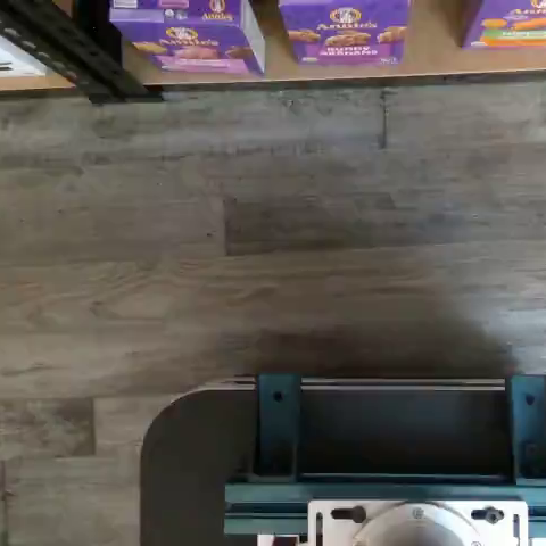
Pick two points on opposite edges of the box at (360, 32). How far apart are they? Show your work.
True size: about 13.6 cm
Edges: (288, 32), (405, 32)
Size in pixels = 405 - 288 = 117 px
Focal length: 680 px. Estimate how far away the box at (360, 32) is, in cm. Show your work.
Distance from the camera = focal length * true size / size in pixels = 680 * 13.6 / 117 = 79.0 cm
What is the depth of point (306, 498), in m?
0.591
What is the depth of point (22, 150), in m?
1.004
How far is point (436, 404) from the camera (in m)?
0.655
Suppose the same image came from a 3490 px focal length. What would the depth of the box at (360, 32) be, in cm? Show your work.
Distance from the camera = focal length * true size / size in pixels = 3490 * 13.6 / 117 = 405.7 cm
